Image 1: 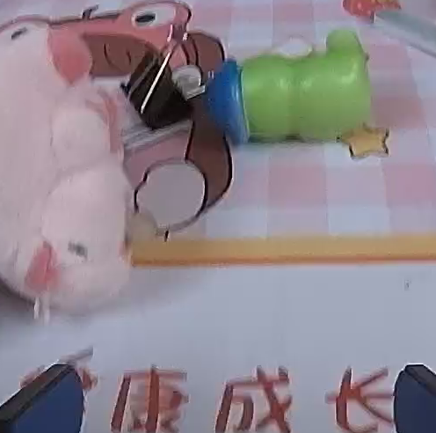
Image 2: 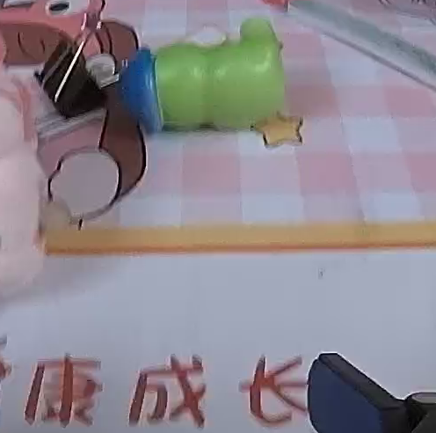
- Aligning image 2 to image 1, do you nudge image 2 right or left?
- Right
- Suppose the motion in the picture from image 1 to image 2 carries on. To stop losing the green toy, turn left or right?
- Left
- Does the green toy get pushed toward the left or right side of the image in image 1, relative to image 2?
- Right
